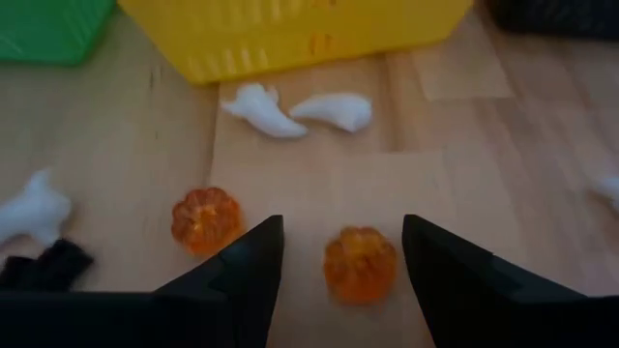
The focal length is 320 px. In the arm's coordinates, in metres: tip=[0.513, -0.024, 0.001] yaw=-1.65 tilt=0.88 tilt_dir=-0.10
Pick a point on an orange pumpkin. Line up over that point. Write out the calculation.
Orange pumpkin: pixel (358, 263)
Spot straight below the gripper: (341, 228)
Error right in the image ~ 0.003 m
Error up in the image ~ -0.014 m
Image right, in the arm's axes = (cos(yaw), sin(yaw)) = (cos(-1.65), sin(-1.65)) = (-0.079, -0.997)
Image up, in the arm's axes = (-sin(yaw), cos(yaw)) = (0.997, -0.079)
Move = error right * image right + error up * image up = 0.003 * (-0.079, -0.997) + (-0.014) * (0.997, -0.079) = (-0.014, -0.002) m
Goal = tip + move = (0.513, -0.024) + (-0.014, -0.002) = (0.499, -0.026) m
Length of the move = sqrt((-0.014)**2 + (-0.002)**2) = 0.014 m
Lined up before moving (within 0.02 m)? 0.014 < 0.02, so yes
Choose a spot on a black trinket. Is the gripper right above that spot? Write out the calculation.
Black trinket: pixel (44, 266)
Spot straight below the gripper: (341, 228)
Error right in the image ~ -0.095 m
Error up in the image ~ -0.015 m
Image right, in the arm's axes = (cos(yaw), sin(yaw)) = (cos(-1.65), sin(-1.65)) = (-0.079, -0.997)
Image up, in the arm's axes = (-sin(yaw), cos(yaw)) = (0.997, -0.079)
Move = error right * image right + error up * image up = -0.095 * (-0.079, -0.997) + (-0.015) * (0.997, -0.079) = (-0.007, 0.096) m
Goal = tip + move = (0.513, -0.024) + (-0.007, 0.096) = (0.506, 0.072) m
Length of the move = sqrt((-0.007)**2 + 0.096**2) = 0.096 m
Lined up (within 0.02 m)? 0.096 >= 0.02, so no
